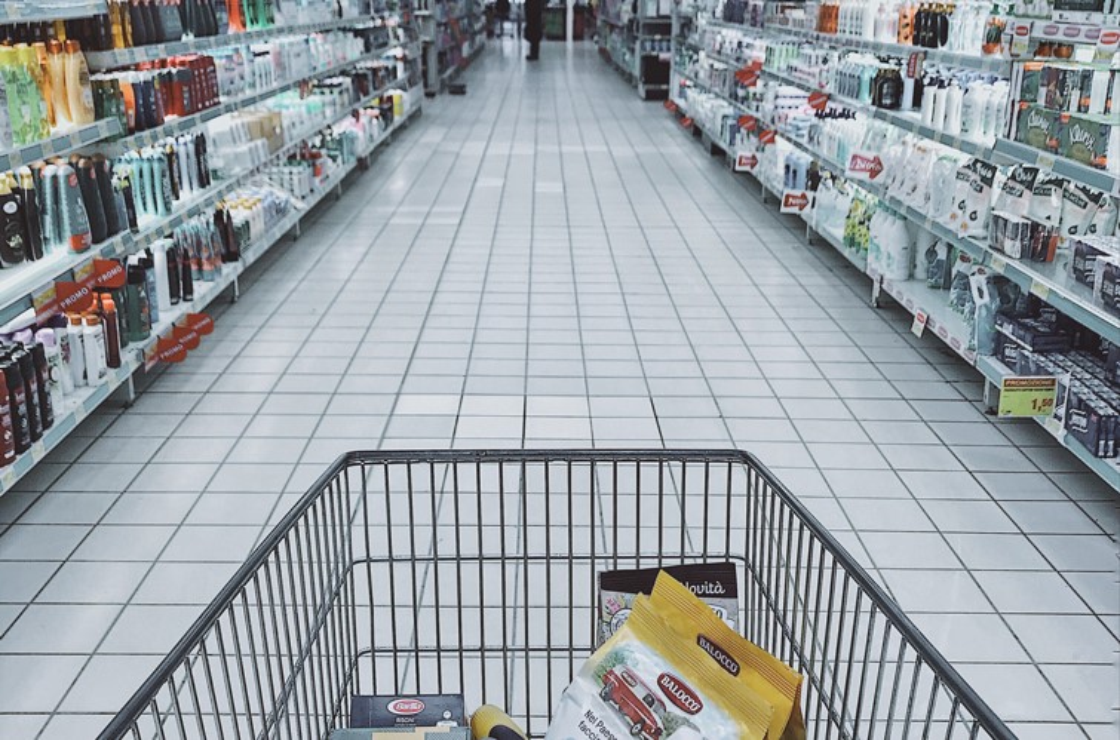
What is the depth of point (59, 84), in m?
4.320
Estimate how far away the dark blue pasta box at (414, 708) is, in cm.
176.5
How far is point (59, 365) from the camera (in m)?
4.127
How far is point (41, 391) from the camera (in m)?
3.764
